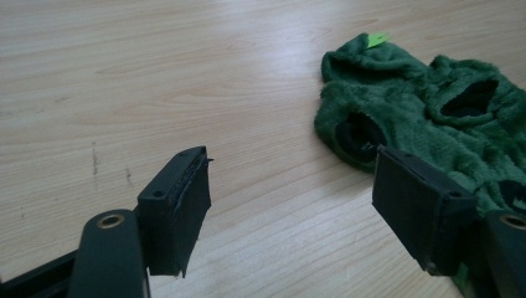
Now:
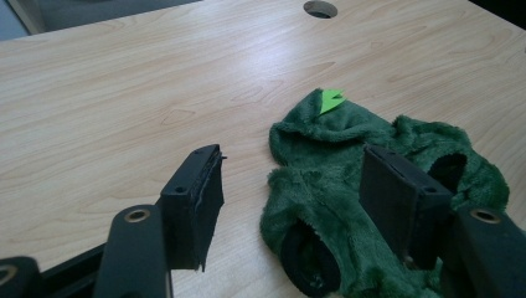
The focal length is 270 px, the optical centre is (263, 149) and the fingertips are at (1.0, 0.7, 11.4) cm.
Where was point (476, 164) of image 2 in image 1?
[507, 87]
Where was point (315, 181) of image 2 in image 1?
[362, 95]
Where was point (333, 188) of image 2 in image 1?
[376, 101]
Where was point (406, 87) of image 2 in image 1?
[443, 44]
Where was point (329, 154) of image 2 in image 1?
[372, 81]
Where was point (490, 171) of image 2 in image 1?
[519, 94]
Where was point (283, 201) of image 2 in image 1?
[335, 105]
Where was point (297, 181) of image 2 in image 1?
[346, 92]
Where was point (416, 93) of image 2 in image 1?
[452, 49]
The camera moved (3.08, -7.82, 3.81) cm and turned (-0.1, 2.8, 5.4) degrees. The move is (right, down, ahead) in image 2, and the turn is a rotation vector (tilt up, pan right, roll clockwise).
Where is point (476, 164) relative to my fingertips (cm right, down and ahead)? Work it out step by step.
Match in image 1: (507, 87)
Lens distortion: small
With the camera's turn undone = (507, 87) rotated by (0.1, -2.8, -5.4) degrees = (478, 68)
Disparity in y = 68 - 164 = -96 px
Pixels from centre = 68 - 149 = -81 px
Depth = (focal length * move down - pixels from centre * move ahead) / disparity = (270 * (-7.82) - (-81) * 3.81) / (-96) = (-2111.4 - (-308.61)) / (-96) = -1802.79 / (-96) = 18.8 cm
Right of the camera ~ 15.1 cm
Down from the camera ~ 1.1 cm
Offset = (right, down, depth) - fingertips = (15.1, 1.1, 18.8) - (1.0, 0.7, 11.4) = (14.1, 0.4, 7.4) cm
Between the fingers? no
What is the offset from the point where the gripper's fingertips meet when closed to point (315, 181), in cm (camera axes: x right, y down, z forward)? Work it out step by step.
Match in image 1: (362, 95)
Lens distortion: small
With the camera's turn undone = (362, 95) rotated by (0.1, -2.8, -5.4) degrees = (342, 87)
Disparity in y = 87 - 181 = -94 px
Pixels from centre = 87 - 149 = -62 px
Depth = (focal length * move down - pixels from centre * move ahead) / disparity = (270 * (-7.82) - (-62) * 3.81) / (-94) = (-2111.4 - (-236.22)) / (-94) = -1875.18 / (-94) = 19.9 cm
Right of the camera = (x - centre x) * depth / focal length = (315 - 263) * 19.9 / 270 = 3.8 cm
Down from the camera = (y - centre y) * depth / focal length = (181 - 149) * 19.9 / 270 = 2.4 cm
Offset = (right, down, depth) - fingertips = (3.8, 2.4, 19.9) - (1.0, 0.7, 11.4) = (2.8, 1.7, 8.5) cm
Between the fingers? no
